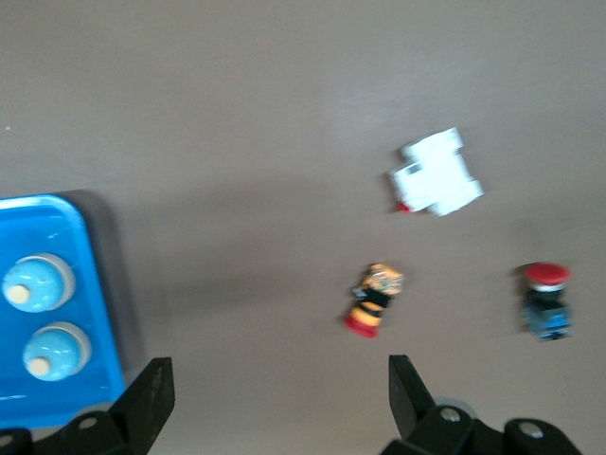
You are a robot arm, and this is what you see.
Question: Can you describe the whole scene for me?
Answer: Several small objects are spread out on a plain grey-brown surface, seen from above. A blue tray on the left holds two light blue rounded objects, while a white piece, a small striped figure and a red-topped blue item lie to the right. Dark gripper fingers show along the bottom edge.

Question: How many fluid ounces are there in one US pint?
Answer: One US pint is 16 US fluid ounces.

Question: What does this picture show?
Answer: It shows a gripper's view of a few small colourful objects and a blue tray on a plain grey-brown surface.

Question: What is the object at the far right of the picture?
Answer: It is a small blue and black item with a round red top, which looks like a pushbutton.

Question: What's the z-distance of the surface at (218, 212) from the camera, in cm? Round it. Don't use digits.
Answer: forty centimetres

